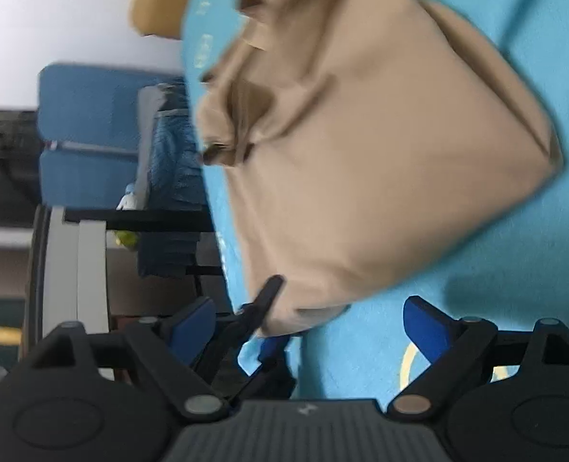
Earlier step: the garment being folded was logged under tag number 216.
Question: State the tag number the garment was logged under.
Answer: Tag number 216.

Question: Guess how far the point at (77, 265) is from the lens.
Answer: 76.2 cm

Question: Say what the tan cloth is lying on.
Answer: The tan cloth is lying on a light blue patterned surface.

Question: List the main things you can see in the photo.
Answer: A tan piece of clothing, a light blue patterned surface, black gripper parts with blue pads, and blurry dark blue items in the background.

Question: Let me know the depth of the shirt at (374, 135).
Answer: 19.5 cm

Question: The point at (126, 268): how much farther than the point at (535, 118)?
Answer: 156.4 cm

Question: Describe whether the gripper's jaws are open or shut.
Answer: The gripper's jaws are open.

